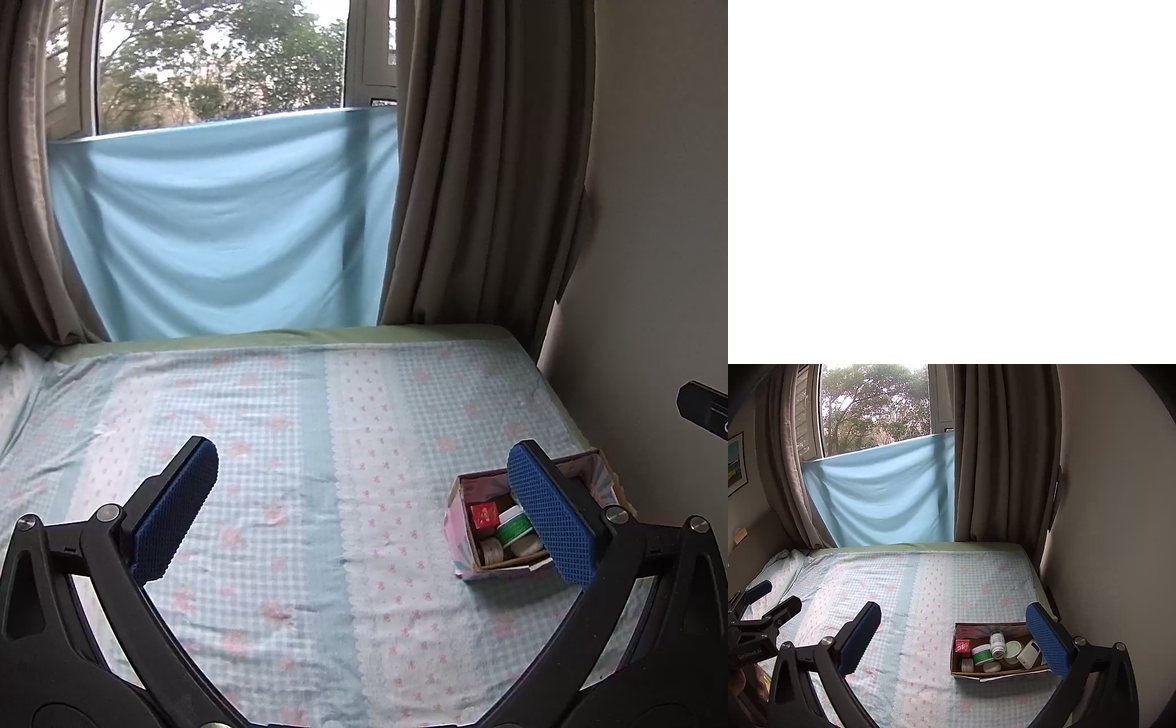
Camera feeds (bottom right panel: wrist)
Input: More than 200 mm between the camera and the small cardboard box at (997, 673)?
Output: Yes.
Input: What's the depth to the green-labelled jar at (982, 654)?
Output: 463 mm.
Input: Can you estimate how far point (865, 449) is from the green-labelled jar at (982, 654)?
Output: 1253 mm.
Input: In the actual world, the small cardboard box at (997, 673) is how far from the white pill bottle at (997, 641)?
Output: 106 mm.
Input: Which one is more in the foreground, the blue cloth at (885, 490) or the white pill bottle at (997, 641)?
Output: The white pill bottle.
